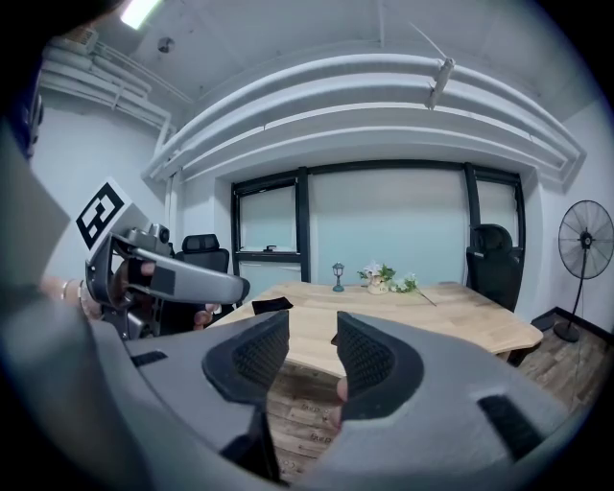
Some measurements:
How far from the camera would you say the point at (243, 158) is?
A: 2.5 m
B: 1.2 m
B: 1.2 m
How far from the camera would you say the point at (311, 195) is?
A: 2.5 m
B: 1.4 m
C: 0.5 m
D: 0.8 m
B: 1.4 m
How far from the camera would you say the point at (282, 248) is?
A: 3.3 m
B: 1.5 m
B: 1.5 m
